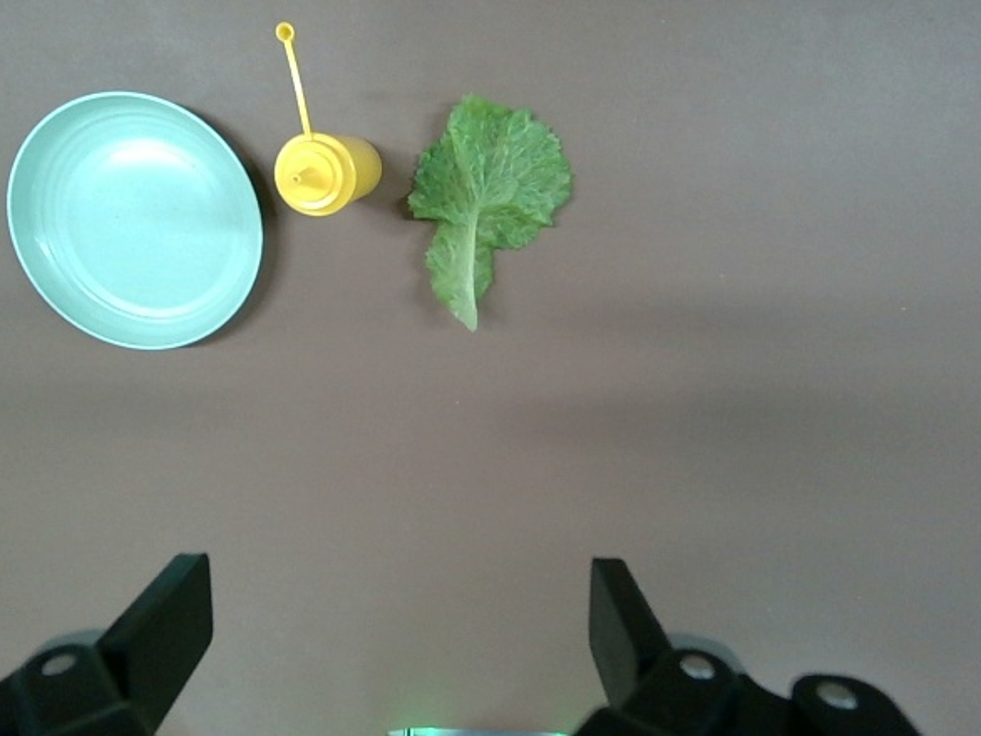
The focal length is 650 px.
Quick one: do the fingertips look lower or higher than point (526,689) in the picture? higher
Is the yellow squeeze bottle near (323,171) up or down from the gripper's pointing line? up
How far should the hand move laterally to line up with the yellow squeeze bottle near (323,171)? left 5.8 cm
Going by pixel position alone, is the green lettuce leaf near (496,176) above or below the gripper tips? above
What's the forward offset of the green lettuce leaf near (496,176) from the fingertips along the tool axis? around 34.9 cm
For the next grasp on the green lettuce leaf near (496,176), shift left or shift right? right
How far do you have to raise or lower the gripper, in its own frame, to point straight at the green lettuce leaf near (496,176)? up 14.3 cm
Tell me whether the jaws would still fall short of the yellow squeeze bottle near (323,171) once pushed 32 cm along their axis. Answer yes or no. no
